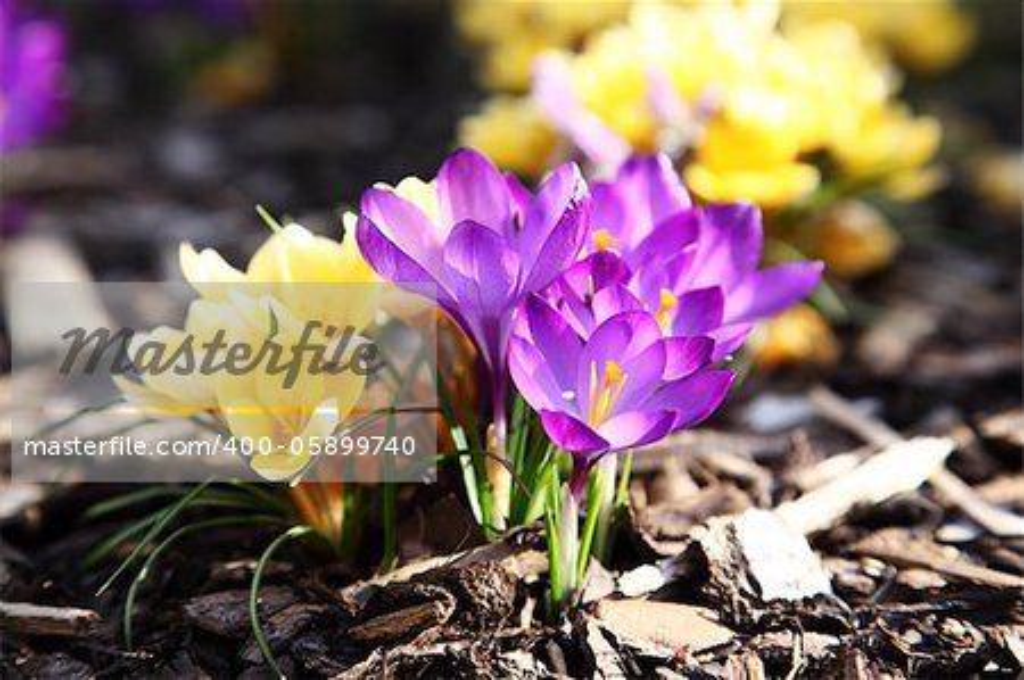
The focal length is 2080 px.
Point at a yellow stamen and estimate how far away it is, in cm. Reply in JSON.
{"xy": [604, 392], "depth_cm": 43.3}
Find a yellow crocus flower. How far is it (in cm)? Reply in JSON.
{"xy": [292, 276], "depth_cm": 45.4}
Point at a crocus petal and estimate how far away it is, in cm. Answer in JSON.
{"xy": [483, 285], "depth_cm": 43.3}
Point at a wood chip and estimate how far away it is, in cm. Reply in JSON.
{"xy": [868, 483], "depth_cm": 50.8}
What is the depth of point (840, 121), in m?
0.603
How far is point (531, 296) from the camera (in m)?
0.430
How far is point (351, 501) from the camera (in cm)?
47.1
